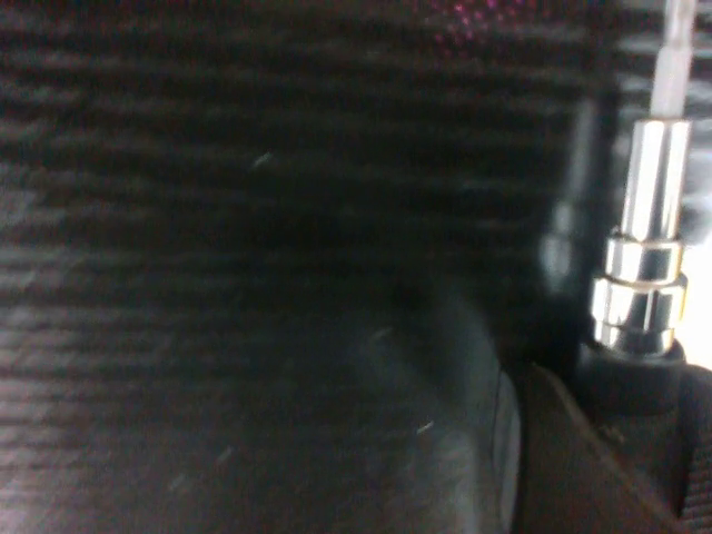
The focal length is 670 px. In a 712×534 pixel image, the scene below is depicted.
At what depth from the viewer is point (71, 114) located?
88 mm

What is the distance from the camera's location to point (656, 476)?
0.349ft

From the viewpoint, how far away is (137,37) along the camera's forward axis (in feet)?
0.28

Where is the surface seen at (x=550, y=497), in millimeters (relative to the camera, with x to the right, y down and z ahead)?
(21, 23, 72)

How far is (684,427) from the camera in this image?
0.10 metres

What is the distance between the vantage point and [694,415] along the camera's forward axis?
99 mm

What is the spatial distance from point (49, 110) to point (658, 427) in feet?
0.33

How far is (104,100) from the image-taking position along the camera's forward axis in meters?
0.09

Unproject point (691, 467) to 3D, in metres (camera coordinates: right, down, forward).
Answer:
(0.050, 0.027, 0.100)

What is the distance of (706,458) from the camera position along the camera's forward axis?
96 millimetres

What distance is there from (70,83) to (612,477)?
81mm

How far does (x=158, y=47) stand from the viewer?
3.45 inches

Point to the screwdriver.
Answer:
(644, 268)
